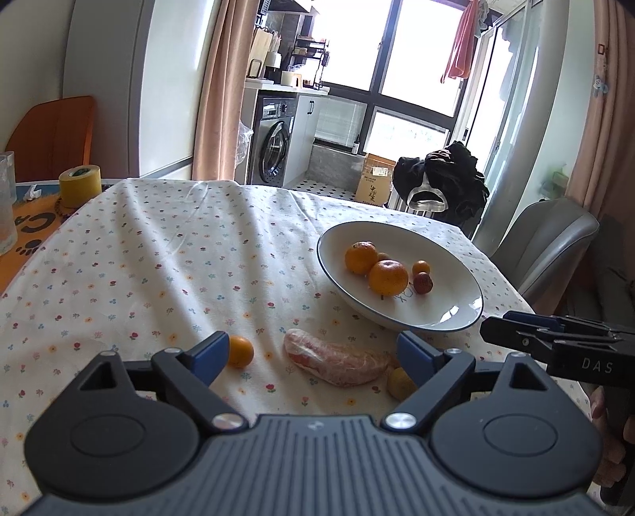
- How far apart, point to point, are the yellow tape roll located at (80, 183) and the small orange located at (387, 276)? Use a full sentence.
- The actual distance between the yellow tape roll located at (80, 183) and the small orange located at (387, 276) is close to 48.1 cm.
- What's the small orange located at (387, 276)'s width? Use a full sentence.
- The real width of the small orange located at (387, 276) is roughly 4.6 cm.
